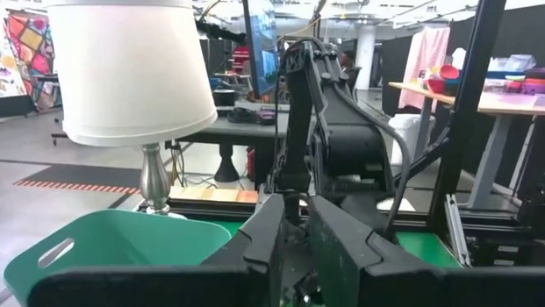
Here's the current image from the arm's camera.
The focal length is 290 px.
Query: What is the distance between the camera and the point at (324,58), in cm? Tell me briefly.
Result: The distance from the camera to the point at (324,58) is 42 centimeters.
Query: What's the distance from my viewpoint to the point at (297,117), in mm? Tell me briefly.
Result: The depth of the point at (297,117) is 557 millimeters.
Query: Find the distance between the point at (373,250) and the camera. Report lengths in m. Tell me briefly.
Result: From the lens, the point at (373,250) is about 0.06 meters away.
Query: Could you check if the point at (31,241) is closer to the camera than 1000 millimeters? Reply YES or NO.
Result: NO.
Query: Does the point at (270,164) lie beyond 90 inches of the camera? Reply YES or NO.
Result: NO.
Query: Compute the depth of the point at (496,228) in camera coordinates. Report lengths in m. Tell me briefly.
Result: The depth of the point at (496,228) is 0.67 meters.
